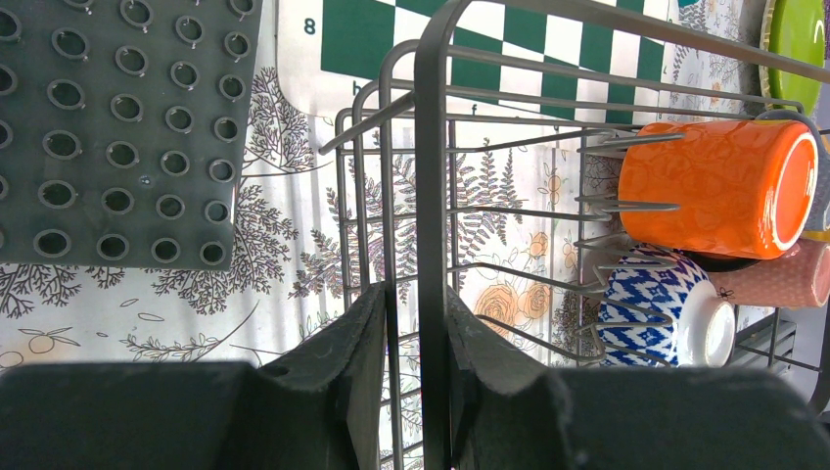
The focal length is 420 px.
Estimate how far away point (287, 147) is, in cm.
18.6
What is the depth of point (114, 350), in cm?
15.9
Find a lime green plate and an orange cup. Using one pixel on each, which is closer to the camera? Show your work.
Lime green plate: pixel (803, 29), depth ≈ 46.1 cm
Orange cup: pixel (733, 171), depth ≈ 23.9 cm
Comparison: 23.9 < 46.1
Answer: orange cup
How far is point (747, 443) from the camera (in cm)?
3.0
